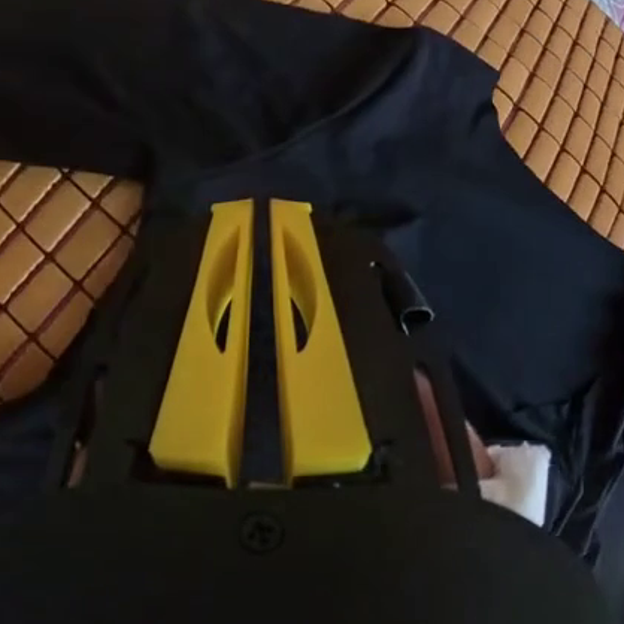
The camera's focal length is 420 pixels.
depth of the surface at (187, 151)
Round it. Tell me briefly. The depth is 23 cm.
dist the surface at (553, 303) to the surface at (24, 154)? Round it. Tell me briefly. About 38 cm apart.
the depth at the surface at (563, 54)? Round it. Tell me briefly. Maybe 30 cm.
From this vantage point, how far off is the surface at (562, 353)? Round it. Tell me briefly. 29 cm, roughly.
